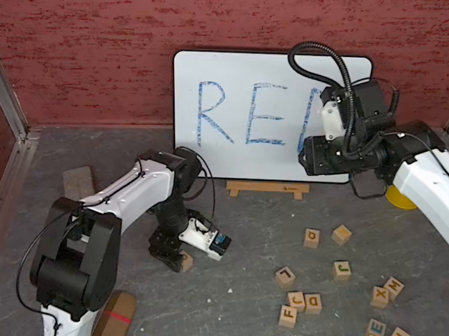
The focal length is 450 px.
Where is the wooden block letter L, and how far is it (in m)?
(284, 277), 0.928 m
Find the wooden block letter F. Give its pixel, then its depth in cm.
(288, 316), 88.0 cm
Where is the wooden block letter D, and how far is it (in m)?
(312, 303), 0.896 m
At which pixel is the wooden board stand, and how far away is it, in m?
(298, 190), 1.054 m
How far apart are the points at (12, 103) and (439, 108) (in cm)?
113.5
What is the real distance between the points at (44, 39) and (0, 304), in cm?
59.3
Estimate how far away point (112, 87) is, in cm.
116.7
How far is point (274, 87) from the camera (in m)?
0.961
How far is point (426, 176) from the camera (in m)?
0.544
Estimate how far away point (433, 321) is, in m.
0.901
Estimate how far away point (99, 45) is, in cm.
105.9
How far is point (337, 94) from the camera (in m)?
0.665
